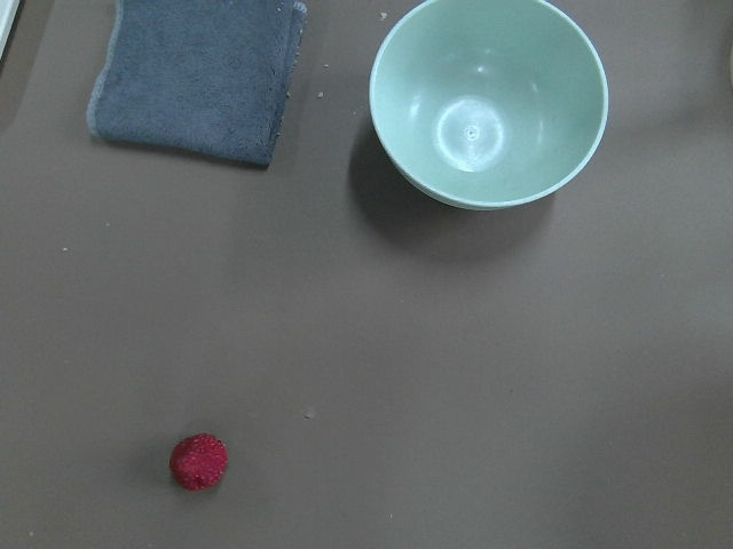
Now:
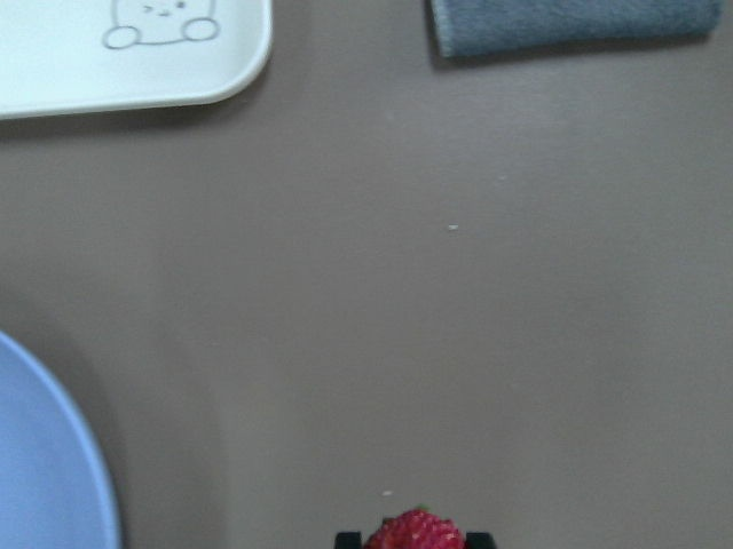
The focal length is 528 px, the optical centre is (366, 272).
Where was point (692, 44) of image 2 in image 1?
[252, 168]
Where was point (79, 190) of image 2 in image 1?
out of view
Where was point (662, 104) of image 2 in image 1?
[222, 202]
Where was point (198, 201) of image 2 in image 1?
out of view
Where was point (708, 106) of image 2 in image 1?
[249, 211]
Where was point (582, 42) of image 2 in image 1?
[186, 150]
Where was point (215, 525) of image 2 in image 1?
out of view
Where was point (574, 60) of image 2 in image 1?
[178, 160]
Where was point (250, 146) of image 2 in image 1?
out of view
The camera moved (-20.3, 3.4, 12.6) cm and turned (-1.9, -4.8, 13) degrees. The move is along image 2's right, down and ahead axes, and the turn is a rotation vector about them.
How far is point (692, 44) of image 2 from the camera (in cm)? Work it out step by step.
Same point in image 1: (252, 168)
Lens distortion: small
With the camera's turn undone = (252, 168) rotated by (1.9, 4.8, -13) degrees = (275, 175)
Disparity in x = 275 - 692 = -417 px
Pixels from centre = 275 - 366 = -91 px
Depth = (focal length × move right - pixels from centre × move ahead) / disparity = (528 × (-20.3) - (-91) × 12.6) / (-417) = (-10718.4 - (-1146.6)) / (-417) = -9571.8 / (-417) = 23.0 cm
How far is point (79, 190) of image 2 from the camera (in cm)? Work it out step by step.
Same point in image 1: out of view, so can't triangulate
Estimated depth ≈ 25.5 cm
